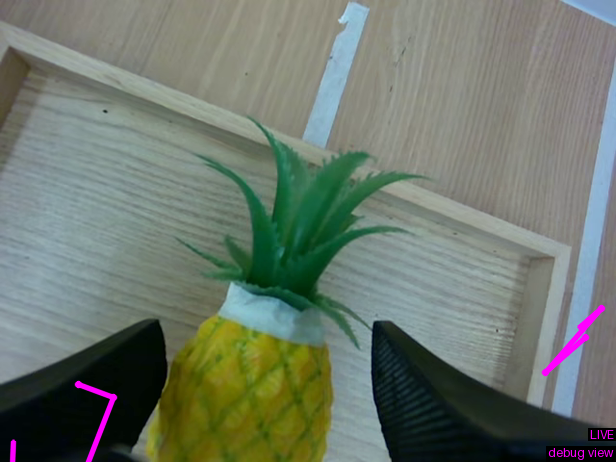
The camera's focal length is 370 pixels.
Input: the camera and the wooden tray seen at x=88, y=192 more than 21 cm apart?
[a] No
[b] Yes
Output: a
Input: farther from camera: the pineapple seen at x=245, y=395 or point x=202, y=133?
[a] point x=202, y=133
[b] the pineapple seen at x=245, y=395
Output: a
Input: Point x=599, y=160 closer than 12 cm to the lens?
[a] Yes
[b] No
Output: b
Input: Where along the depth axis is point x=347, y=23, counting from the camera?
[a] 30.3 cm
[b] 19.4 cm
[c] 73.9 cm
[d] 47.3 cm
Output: b
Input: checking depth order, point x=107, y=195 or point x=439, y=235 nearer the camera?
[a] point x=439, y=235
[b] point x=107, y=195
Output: b
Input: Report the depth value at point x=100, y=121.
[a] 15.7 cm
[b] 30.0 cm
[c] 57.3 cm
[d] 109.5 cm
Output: a
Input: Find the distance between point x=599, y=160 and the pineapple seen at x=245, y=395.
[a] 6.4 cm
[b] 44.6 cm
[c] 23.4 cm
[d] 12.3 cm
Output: c
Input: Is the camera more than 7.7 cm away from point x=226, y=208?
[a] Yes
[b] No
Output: a
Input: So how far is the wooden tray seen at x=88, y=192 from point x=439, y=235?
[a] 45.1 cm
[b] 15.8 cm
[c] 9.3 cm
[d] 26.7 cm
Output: b
